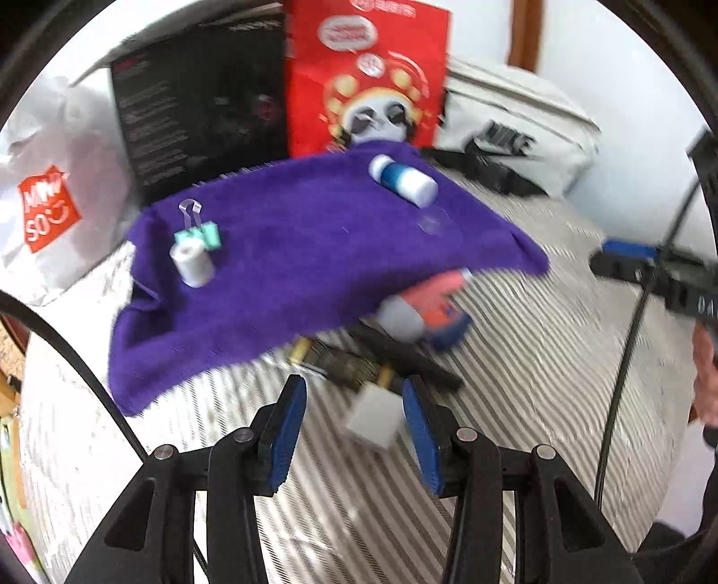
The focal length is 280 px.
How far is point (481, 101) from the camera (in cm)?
30.0
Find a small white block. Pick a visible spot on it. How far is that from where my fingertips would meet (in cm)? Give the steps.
Where the fingertips would meet: pixel (354, 383), depth ≈ 13.1 cm
Small white block: pixel (371, 420), depth ≈ 13.0 cm
Forward = object depth − fingertip depth = 13.0 − 13.1 = -0.1 cm
Right of the fingertips ≈ 0.9 cm
Down from the fingertips ≈ 1.9 cm
Total distance = √(forward² + right² + down²) = √((-0.1)² + 0.9² + 1.9²) = 2.1 cm
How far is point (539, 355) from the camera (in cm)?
18.1
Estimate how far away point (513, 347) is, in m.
0.185
